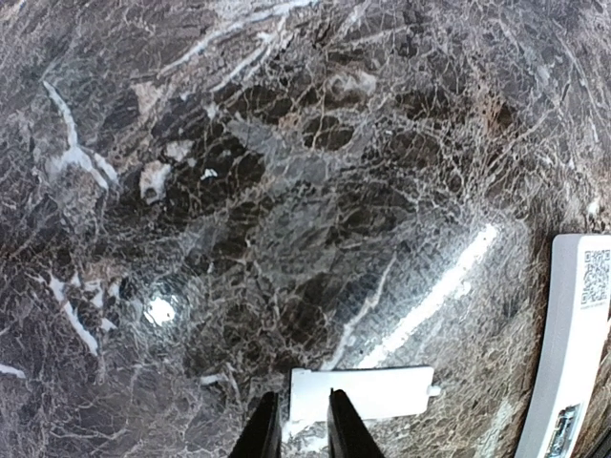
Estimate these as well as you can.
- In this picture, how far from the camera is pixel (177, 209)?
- Approximately 11.9 centimetres.
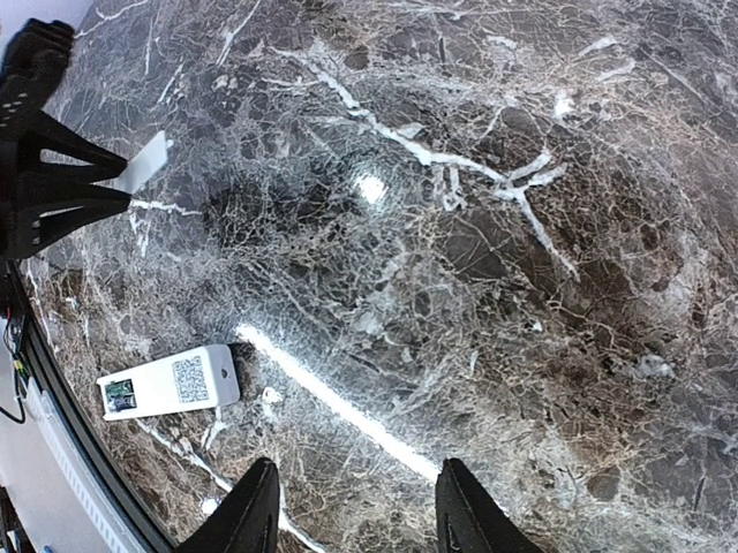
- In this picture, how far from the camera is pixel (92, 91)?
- Approximately 36.1 centimetres.
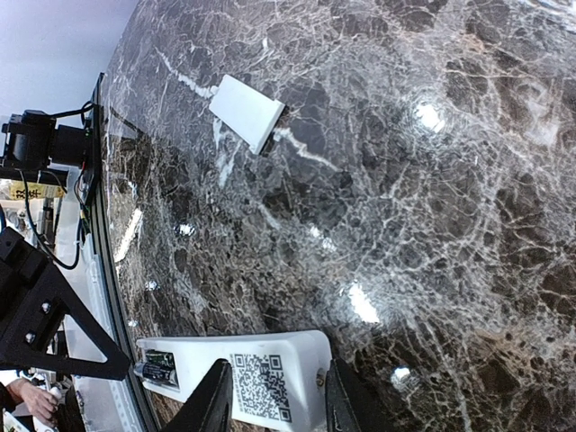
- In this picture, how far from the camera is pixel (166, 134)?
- Approximately 22.0 centimetres.
